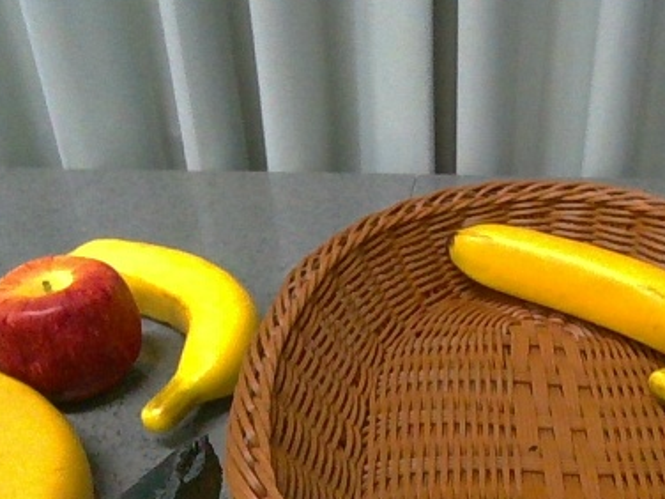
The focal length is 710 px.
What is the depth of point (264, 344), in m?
0.297
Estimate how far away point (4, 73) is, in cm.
67.6
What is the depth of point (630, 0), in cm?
57.5
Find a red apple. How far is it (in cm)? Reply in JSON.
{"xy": [61, 312], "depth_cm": 33.5}
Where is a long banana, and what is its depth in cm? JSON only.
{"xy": [179, 285], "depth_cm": 39.4}
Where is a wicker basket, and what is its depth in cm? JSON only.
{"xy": [450, 448], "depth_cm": 31.8}
